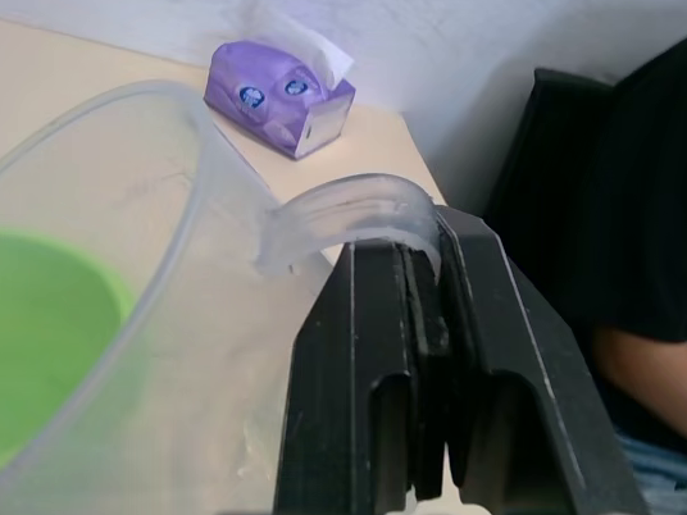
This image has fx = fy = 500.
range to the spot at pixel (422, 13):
62 centimetres
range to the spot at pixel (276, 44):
56 centimetres
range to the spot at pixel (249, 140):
53 centimetres
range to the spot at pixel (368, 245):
7 centimetres
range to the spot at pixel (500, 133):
78 centimetres
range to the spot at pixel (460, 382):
6 centimetres
